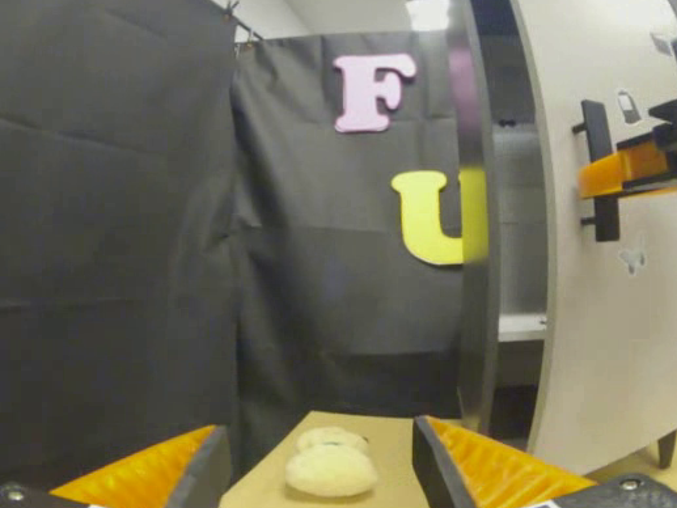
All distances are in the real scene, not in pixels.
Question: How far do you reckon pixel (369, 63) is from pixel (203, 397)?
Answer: Straight line: 140.6 cm.

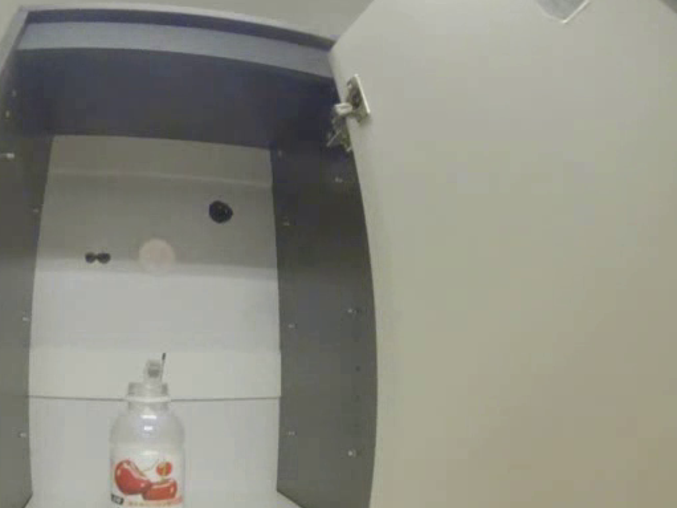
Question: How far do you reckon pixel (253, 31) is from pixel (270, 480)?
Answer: Straight line: 72.2 cm.

